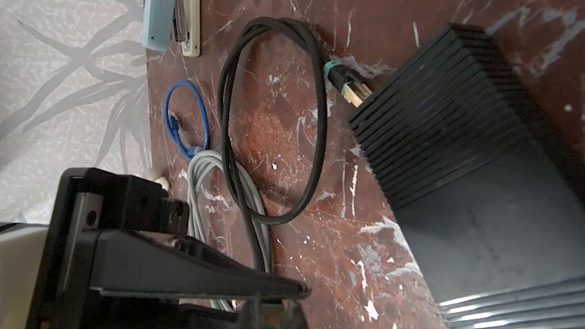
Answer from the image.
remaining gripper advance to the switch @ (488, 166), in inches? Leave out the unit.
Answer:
1.4
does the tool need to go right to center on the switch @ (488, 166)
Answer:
yes
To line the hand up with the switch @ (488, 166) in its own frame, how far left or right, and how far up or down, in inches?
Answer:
right 3.2 / up 1.0
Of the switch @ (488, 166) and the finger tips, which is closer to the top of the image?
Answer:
the switch @ (488, 166)
